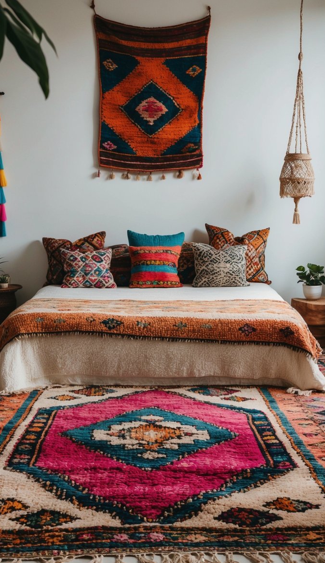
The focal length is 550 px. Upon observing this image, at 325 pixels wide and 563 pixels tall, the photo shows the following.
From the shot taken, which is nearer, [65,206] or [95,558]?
[95,558]

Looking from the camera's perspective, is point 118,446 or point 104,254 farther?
point 104,254

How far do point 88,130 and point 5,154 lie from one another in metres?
0.76

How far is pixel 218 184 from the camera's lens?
4862 millimetres

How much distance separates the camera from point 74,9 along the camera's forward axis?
467 cm

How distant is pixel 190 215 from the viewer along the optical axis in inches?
193

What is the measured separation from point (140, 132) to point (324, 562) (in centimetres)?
390

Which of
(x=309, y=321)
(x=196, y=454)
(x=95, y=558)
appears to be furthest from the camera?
(x=309, y=321)

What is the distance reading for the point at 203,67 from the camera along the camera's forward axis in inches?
187

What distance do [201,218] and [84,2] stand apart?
2108 mm

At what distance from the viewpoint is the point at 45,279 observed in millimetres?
4934

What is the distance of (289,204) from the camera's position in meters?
4.86

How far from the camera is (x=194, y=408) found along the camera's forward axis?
292cm

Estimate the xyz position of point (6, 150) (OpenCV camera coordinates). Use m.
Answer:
(-1.37, -1.15, 4.79)

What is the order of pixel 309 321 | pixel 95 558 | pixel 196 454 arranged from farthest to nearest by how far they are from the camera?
pixel 309 321 → pixel 196 454 → pixel 95 558

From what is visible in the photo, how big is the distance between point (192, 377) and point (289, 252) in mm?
2035

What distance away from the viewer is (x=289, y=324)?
127 inches

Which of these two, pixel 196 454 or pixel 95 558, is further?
pixel 196 454

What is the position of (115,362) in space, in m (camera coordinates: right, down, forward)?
(-0.28, 0.48, 3.25)

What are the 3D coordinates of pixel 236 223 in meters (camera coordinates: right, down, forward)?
(0.66, -0.52, 4.90)

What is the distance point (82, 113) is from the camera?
4.78 m

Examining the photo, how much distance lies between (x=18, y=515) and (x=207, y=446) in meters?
0.89

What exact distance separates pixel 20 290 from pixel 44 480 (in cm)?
303
